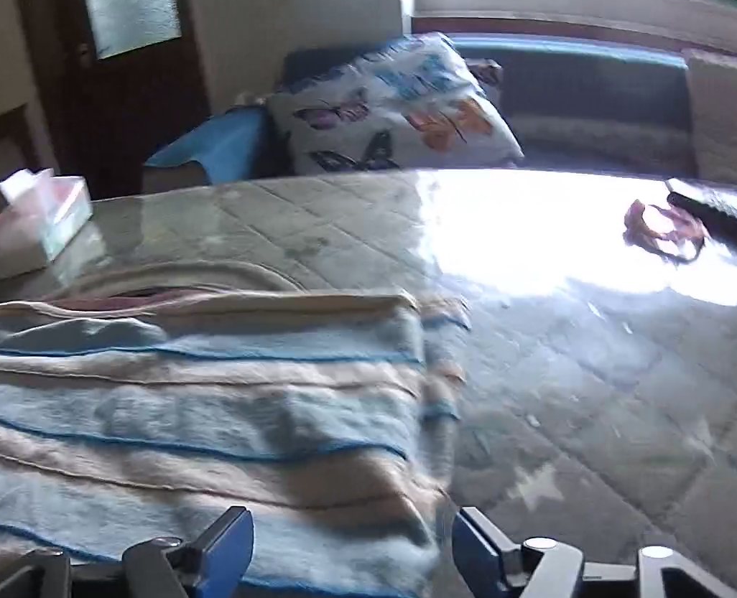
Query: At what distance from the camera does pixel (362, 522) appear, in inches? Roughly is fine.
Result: roughly 7 inches
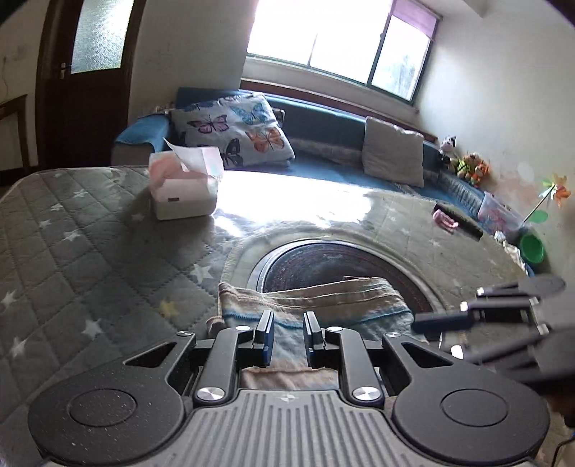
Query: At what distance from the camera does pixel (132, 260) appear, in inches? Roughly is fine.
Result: roughly 10 inches
